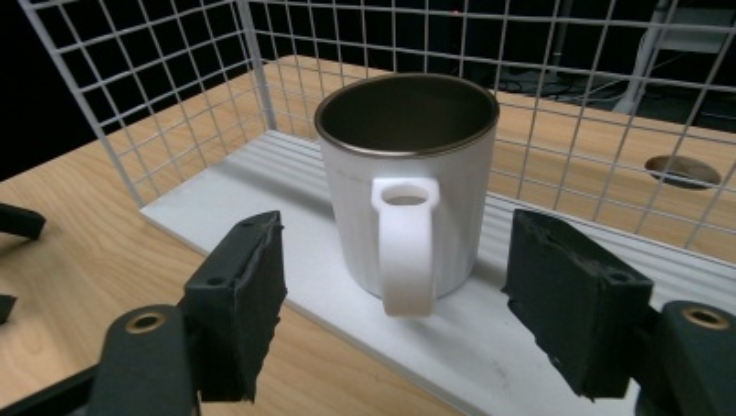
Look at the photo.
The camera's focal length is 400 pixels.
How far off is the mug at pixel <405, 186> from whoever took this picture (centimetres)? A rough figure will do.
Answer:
16 cm.
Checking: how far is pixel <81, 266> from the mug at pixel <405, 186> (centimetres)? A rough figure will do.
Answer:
27 cm.
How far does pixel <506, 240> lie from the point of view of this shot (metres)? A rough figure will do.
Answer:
0.26 m.
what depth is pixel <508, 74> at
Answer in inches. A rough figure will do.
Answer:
80 in.
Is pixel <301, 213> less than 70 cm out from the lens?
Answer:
Yes.
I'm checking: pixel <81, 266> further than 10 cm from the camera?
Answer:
Yes.
